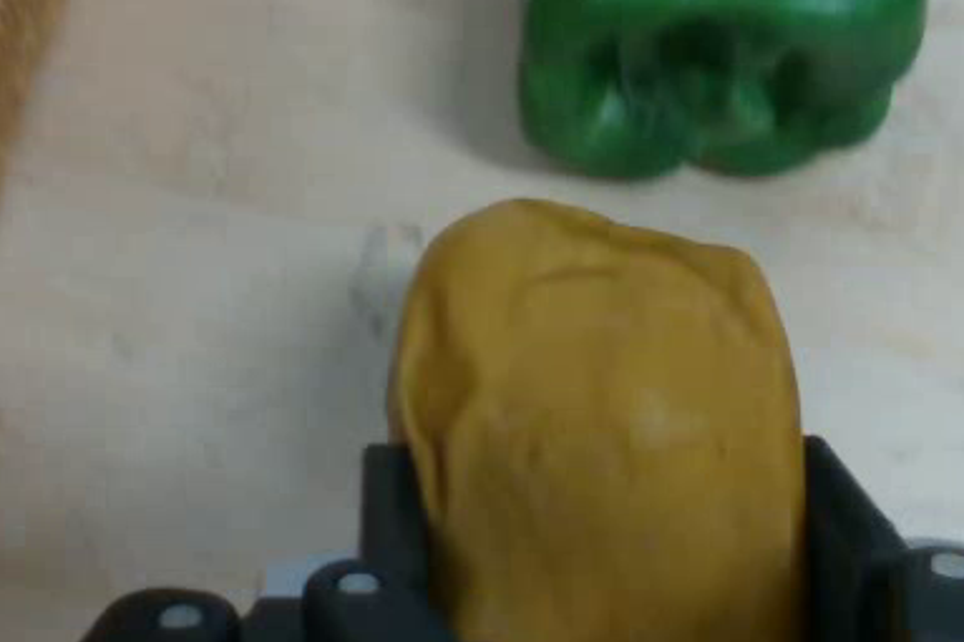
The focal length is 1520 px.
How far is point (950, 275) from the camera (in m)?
0.273
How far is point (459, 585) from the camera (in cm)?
17.5
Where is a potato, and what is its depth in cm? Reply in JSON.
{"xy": [600, 459], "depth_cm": 17.6}
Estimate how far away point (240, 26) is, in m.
0.299
